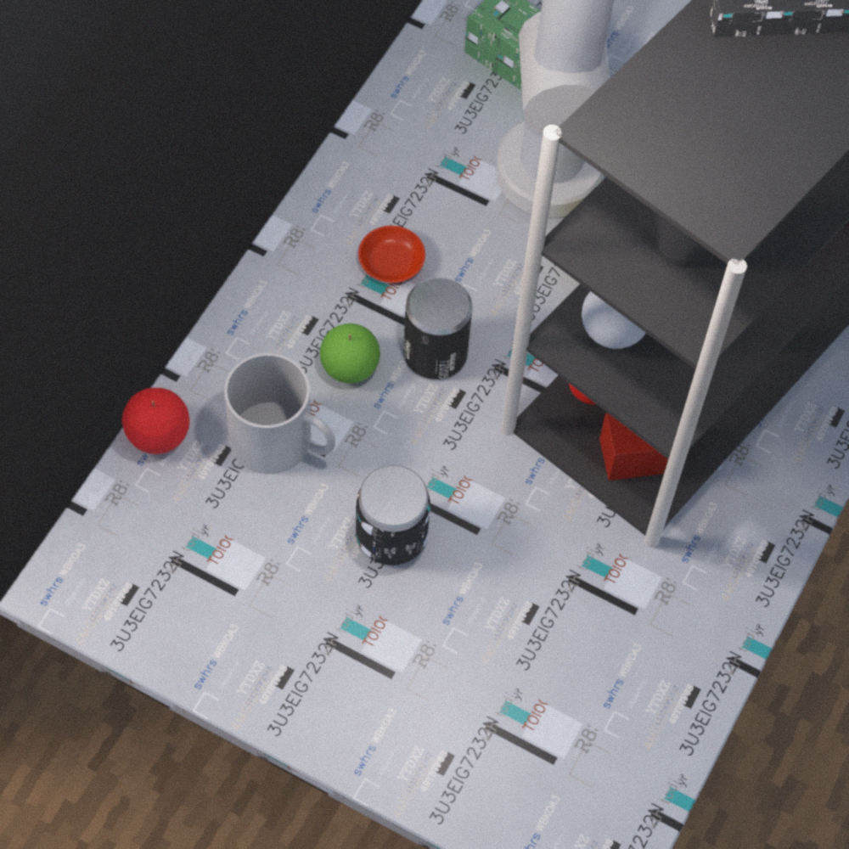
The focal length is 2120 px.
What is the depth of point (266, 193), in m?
3.40
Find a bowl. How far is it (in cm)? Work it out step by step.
Pixel: (391, 254)
Edges: (358, 253), (424, 253)
Apparent size = 424 - 358 = 66 px
True size ≈ 7.7 cm
Distance from the camera = focal length * true size / apparent size = 2120 * 7.7 / 66 = 247.3 cm
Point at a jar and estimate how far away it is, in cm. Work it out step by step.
Pixel: (392, 515)
Edges: (356, 515), (429, 515)
Apparent size = 429 - 356 = 73 px
True size ≈ 7.7 cm
Distance from the camera = focal length * true size / apparent size = 2120 * 7.7 / 73 = 223.6 cm
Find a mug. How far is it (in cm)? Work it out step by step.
Pixel: (271, 402)
Edges: (247, 357), (293, 467)
Apparent size = sqrt((293 - 247)^2 + (467 - 357)^2) = 119 px
True size ≈ 13.6 cm
Distance from the camera = focal length * true size / apparent size = 2120 * 13.6 / 119 = 242.3 cm
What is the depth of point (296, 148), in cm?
344.2
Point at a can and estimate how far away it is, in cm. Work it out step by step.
Pixel: (437, 328)
Edges: (404, 325), (469, 331)
Apparent size = sqrt((469 - 404)^2 + (331 - 325)^2) = 65 px
True size ≈ 7.2 cm
Distance from the camera = focal length * true size / apparent size = 2120 * 7.2 / 65 = 234.8 cm
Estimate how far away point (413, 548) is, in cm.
228.1
